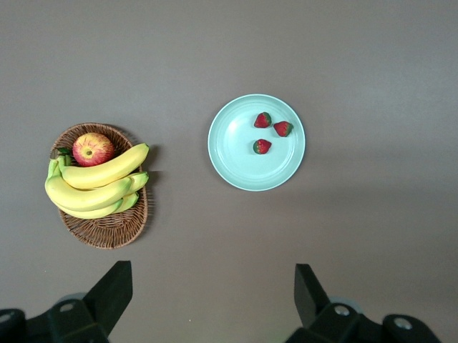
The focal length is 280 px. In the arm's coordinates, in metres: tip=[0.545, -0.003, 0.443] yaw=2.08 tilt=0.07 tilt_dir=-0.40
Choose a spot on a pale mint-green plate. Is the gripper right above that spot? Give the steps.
Pale mint-green plate: pixel (248, 171)
Spot straight below the gripper: (237, 176)
Gap right in the picture ≈ 0.023 m
Gap up in the picture ≈ 0.012 m
Picture right, in the arm's axes = (cos(yaw), sin(yaw)) = (cos(2.08), sin(2.08)) = (-0.487, 0.873)
Picture up, in the arm's axes = (-sin(yaw), cos(yaw)) = (-0.873, -0.487)
Move = gap right * picture right + gap up * picture up = 0.023 * (-0.487, 0.873) + 0.012 * (-0.873, -0.487) = (-0.022, 0.014) m
Goal = tip + move = (0.545, -0.003) + (-0.022, 0.014) = (0.523, 0.011) m
Length of the move = sqrt((-0.022)^2 + 0.014^2) = 0.026 m
Lined up (within 0.02 m)? 0.026 >= 0.02, so no
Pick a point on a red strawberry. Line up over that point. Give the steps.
Red strawberry: pixel (261, 146)
Spot straight below the gripper: (237, 176)
Gap right in the picture ≈ 0.050 m
Gap up in the picture ≈ 0.066 m
Picture right, in the arm's axes = (cos(yaw), sin(yaw)) = (cos(2.08), sin(2.08)) = (-0.487, 0.873)
Picture up, in the arm's axes = (-sin(yaw), cos(yaw)) = (-0.873, -0.487)
Move = gap right * picture right + gap up * picture up = 0.050 * (-0.487, 0.873) + 0.066 * (-0.873, -0.487) = (-0.082, 0.012) m
Goal = tip + move = (0.545, -0.003) + (-0.082, 0.012) = (0.463, 0.009) m
Length of the move = sqrt((-0.082)^2 + 0.012^2) = 0.083 m
Lined up to begin with (within 0.02 m)? 0.083 >= 0.02, so no
